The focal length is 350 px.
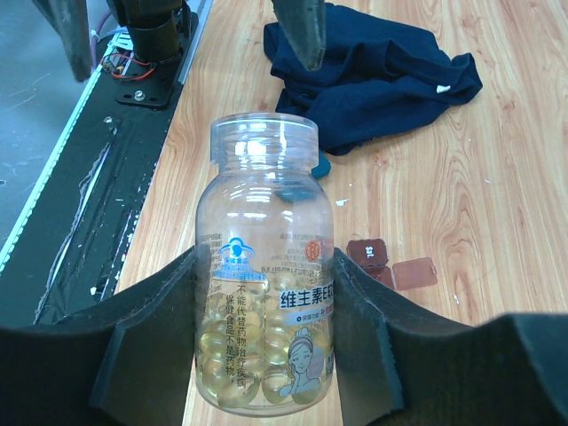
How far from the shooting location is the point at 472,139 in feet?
1.505

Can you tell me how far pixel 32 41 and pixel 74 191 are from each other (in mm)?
277

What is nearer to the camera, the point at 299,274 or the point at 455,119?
the point at 299,274

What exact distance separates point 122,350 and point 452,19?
2.286 feet

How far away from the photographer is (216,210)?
11.0 cm

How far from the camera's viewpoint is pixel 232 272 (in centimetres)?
10.3

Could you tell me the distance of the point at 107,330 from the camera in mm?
65

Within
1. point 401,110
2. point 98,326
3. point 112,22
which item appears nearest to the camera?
point 98,326

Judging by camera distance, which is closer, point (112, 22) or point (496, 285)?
point (496, 285)

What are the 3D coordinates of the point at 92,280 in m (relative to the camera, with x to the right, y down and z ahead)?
(-0.193, 0.071, 0.350)

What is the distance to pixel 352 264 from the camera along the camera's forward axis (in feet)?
0.392

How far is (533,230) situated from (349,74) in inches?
11.39

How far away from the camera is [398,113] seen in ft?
1.416

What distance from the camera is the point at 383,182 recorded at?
421 mm

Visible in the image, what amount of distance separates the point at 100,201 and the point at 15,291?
120 millimetres

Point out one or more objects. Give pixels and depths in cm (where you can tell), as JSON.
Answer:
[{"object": "clear bottle", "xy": [264, 294]}, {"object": "container", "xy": [368, 253], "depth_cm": 35.2}]

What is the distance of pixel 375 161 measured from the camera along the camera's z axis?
1.424ft

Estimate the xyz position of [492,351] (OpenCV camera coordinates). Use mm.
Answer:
(23, 15, 37)
